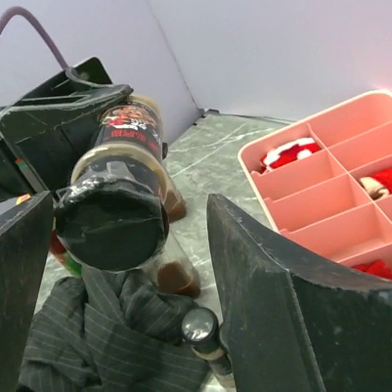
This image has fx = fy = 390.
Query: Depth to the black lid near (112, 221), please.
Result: 5.3 inches
